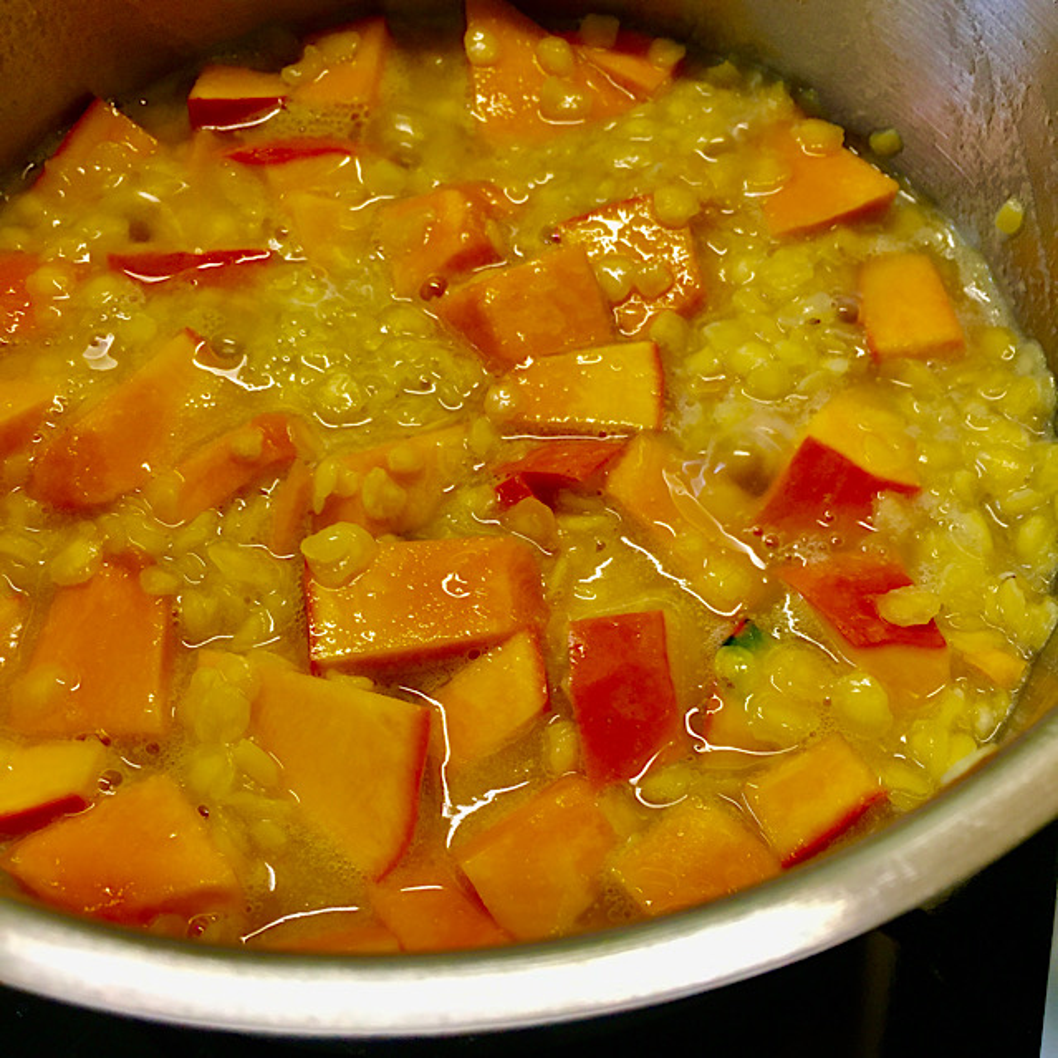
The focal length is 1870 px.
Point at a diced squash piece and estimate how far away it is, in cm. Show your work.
Pixel: (426, 603)
Endpoints: (310, 631), (538, 575)
Apparent span = √((538 - 310)² + (631 - 575)²) = 235 px
Actual span ≈ 3.5 cm
Depth = focal length · actual span / apparent span = 1870 · 3.5 / 235 = 27.9 cm
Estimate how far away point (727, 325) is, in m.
0.312
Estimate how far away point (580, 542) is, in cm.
29.2
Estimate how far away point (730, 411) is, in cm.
30.4
